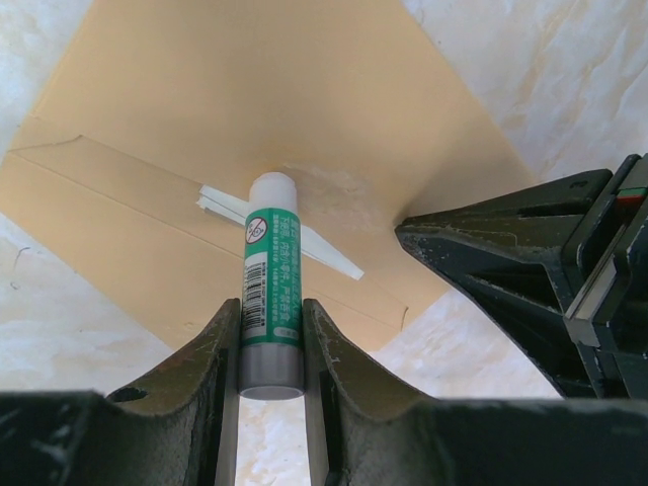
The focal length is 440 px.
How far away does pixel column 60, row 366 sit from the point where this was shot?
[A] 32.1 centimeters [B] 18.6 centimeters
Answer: B
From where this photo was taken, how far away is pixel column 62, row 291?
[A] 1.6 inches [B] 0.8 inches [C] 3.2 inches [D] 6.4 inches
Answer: D
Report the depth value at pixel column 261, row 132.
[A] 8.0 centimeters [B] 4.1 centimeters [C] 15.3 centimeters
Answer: C
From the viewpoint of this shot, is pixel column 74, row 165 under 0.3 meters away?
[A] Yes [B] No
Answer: A
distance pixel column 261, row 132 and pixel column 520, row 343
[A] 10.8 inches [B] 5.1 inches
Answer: B
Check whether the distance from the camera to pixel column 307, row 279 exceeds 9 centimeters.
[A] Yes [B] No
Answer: A
